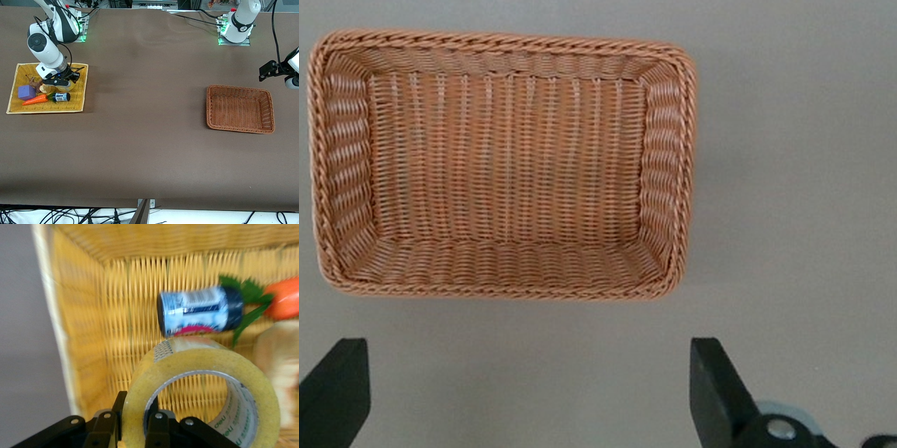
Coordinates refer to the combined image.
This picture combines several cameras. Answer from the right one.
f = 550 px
Along where the gripper points, the separation between its tips and the brown basket at (498, 41) is 323 millimetres.
The gripper is lined up with the brown basket at (498, 41) once it moves 49 millimetres to the left and 124 millimetres up.
